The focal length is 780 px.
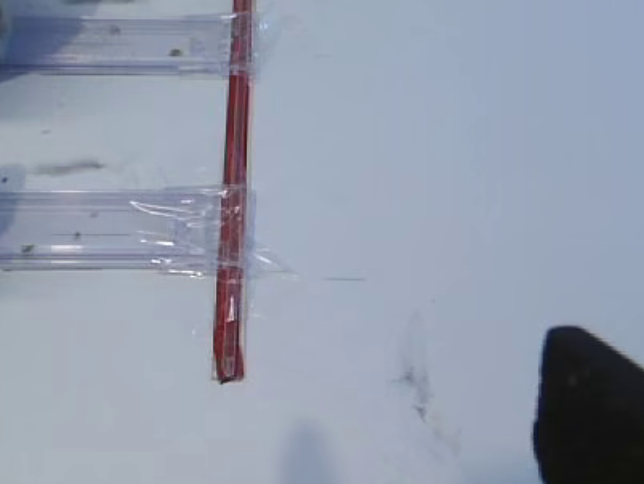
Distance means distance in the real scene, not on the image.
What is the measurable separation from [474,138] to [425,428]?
0.128 meters

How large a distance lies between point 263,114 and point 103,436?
150 millimetres

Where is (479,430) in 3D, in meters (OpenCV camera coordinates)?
(0.052, 0.063, 0.276)

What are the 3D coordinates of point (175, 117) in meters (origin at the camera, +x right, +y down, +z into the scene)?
(-0.064, -0.054, 0.337)

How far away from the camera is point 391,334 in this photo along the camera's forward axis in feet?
0.954

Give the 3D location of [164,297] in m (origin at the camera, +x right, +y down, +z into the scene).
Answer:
(-0.059, 0.021, 0.294)

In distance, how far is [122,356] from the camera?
0.281 meters

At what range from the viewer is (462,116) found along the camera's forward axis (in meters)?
0.344

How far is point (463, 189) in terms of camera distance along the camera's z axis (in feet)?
1.064

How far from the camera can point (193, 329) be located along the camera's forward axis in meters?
0.287

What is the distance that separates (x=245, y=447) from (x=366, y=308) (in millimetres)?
67

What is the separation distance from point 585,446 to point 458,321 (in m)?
0.186

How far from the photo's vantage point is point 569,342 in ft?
0.377

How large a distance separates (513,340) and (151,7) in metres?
0.227

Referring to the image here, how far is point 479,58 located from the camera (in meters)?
0.362

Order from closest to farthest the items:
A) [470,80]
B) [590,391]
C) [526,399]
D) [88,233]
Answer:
[590,391] < [526,399] < [88,233] < [470,80]

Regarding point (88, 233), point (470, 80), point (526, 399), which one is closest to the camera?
point (526, 399)

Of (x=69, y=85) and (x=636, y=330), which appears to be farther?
(x=69, y=85)

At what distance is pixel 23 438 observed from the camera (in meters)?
0.266

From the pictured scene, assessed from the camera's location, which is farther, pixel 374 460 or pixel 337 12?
pixel 337 12

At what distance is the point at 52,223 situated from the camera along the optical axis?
308 millimetres

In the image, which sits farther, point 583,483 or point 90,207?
point 90,207

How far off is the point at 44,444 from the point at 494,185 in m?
0.197
